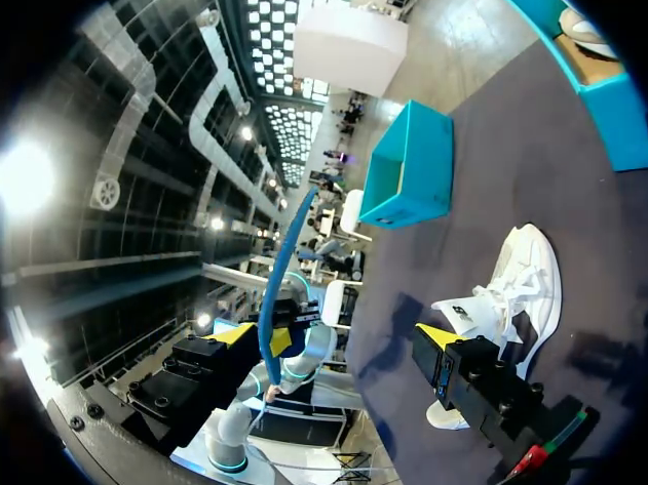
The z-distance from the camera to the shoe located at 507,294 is 16.1 cm.
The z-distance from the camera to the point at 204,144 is 447.8 cm.
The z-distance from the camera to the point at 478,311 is 16.6 cm.
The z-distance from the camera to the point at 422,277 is 50.9 cm.
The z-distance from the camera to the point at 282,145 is 685.9 cm.
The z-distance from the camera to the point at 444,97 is 176.9 cm.
